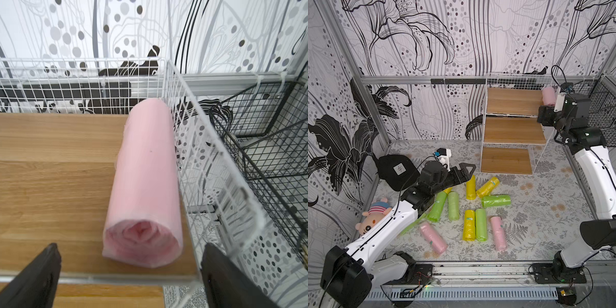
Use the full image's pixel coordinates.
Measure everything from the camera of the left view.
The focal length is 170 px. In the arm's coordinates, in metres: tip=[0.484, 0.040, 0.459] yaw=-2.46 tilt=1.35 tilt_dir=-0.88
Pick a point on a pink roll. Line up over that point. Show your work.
Pink roll: pixel (146, 181)
Spot straight below the gripper: (132, 266)
Offset right in the image ≈ 0.009 m
Offset up in the image ≈ 0.031 m
Image right, in the arm's axes = (cos(yaw), sin(yaw)) = (cos(-2.46), sin(-2.46)) = (-0.777, -0.630)
Image up, in the arm's axes = (-sin(yaw), cos(yaw)) = (0.630, -0.777)
Move = offset right × image right + offset up × image up = 0.009 × (-0.777, -0.630) + 0.031 × (0.630, -0.777) = (0.013, -0.030) m
Target = tip + move = (0.484, 0.040) + (0.013, -0.030) = (0.497, 0.010) m
Distance to move = √(0.013² + (-0.030)²) = 0.033 m
Lined up before the move (within 0.02 m)? 0.033 ≥ 0.02, so no
